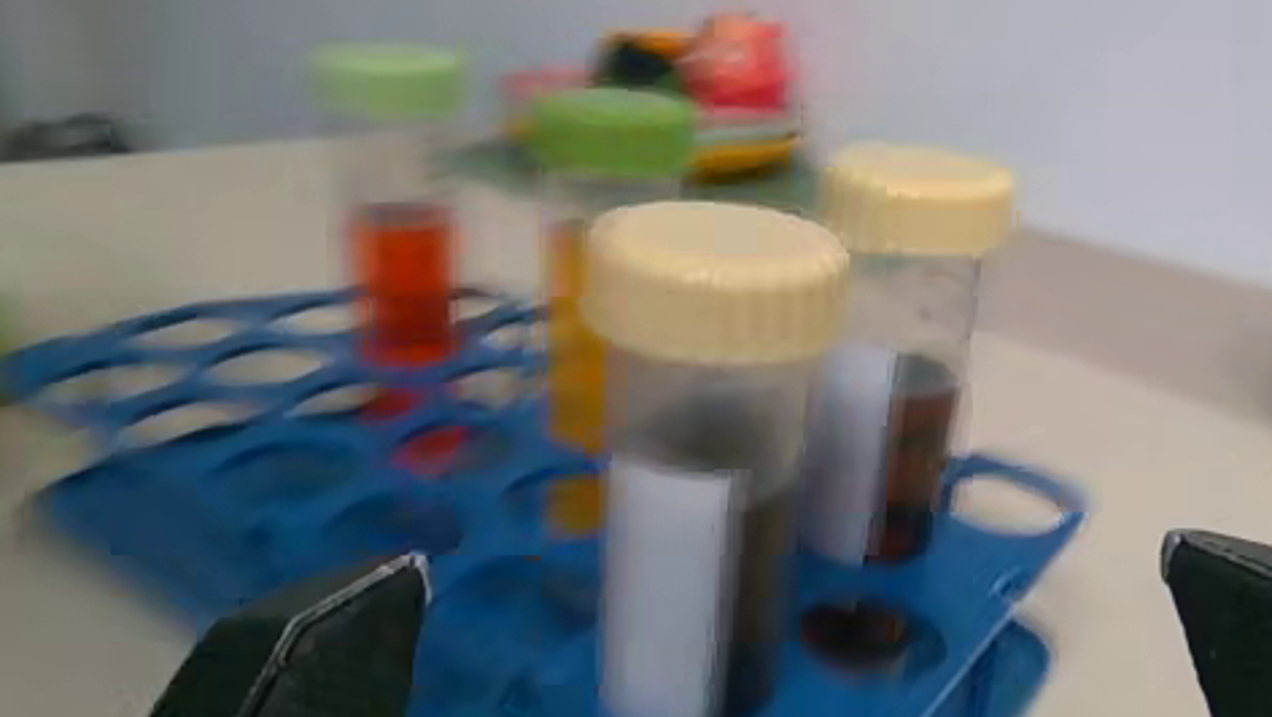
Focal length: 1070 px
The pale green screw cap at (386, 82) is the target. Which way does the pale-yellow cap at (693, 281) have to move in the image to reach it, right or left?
left

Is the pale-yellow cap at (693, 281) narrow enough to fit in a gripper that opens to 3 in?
yes

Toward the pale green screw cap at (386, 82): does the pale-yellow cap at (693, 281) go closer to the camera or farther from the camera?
farther

